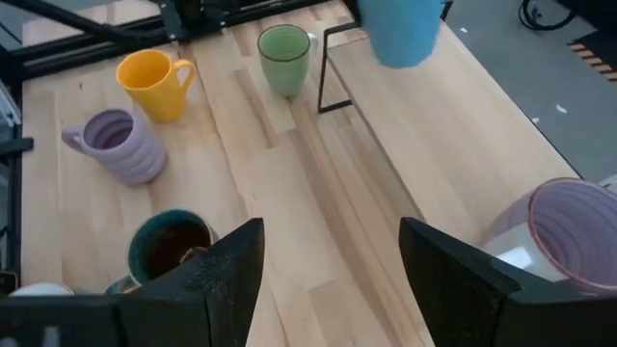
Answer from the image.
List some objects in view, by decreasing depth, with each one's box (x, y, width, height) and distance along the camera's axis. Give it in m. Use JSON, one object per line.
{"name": "green mug", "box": [257, 24, 61, 73], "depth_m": 0.559}
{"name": "yellow mug", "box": [117, 49, 79, 72], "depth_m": 0.542}
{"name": "purple mug", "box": [62, 109, 105, 76], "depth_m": 0.491}
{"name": "dark teal mug", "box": [106, 209, 110, 85], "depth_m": 0.415}
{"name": "blue cup", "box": [358, 0, 85, 68], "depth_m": 0.329}
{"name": "purple mug", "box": [483, 178, 134, 117], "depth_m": 0.278}

